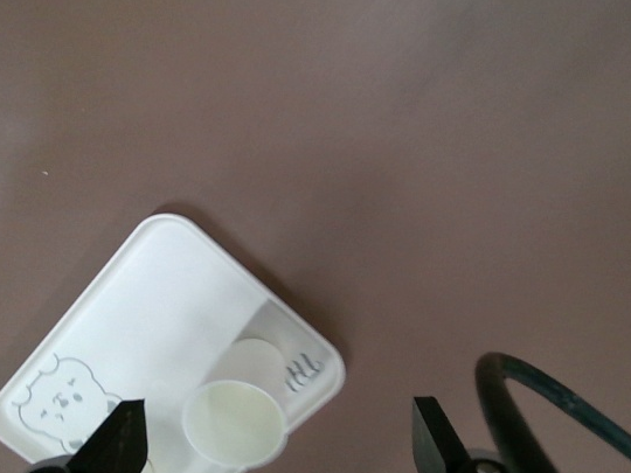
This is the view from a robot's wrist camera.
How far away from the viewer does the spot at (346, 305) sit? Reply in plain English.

From the lens, the spot at (346, 305) is about 387 mm away.

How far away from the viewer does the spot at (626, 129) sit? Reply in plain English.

From the lens, the spot at (626, 129) is about 335 mm away.

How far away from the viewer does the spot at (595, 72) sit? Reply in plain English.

From the lens, the spot at (595, 72) is about 326 mm away.

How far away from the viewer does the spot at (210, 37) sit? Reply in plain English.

From the lens, the spot at (210, 37) is about 334 mm away.

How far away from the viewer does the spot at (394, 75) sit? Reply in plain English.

From the lens, the spot at (394, 75) is about 334 mm away.

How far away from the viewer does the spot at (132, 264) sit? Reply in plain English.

From the lens, the spot at (132, 264) is about 383 mm away.

